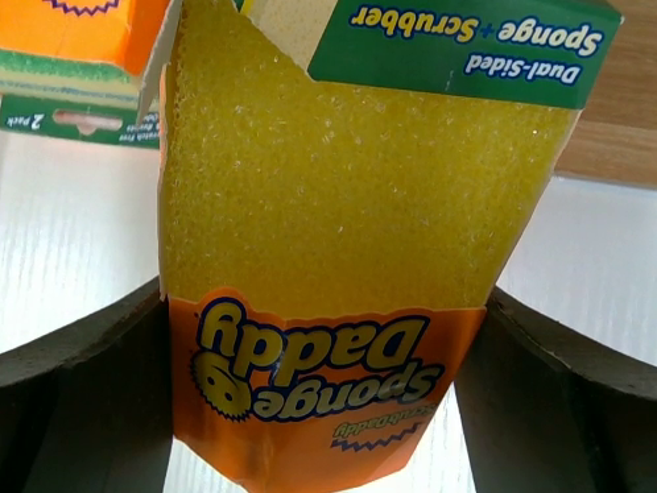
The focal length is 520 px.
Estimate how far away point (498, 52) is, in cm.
7.5
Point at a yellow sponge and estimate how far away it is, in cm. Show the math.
Position in the image: (327, 199)
Edges: (167, 122), (506, 255)
Size in pixels = sqrt((506 - 167)^2 + (255 - 122)^2) = 364 px
Physical size ≈ 6.3 cm
Depth = focal length * physical size / size in pixels = 520 * 6.3 / 364 = 9.0 cm
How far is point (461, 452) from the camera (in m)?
0.19
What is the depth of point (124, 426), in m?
0.09
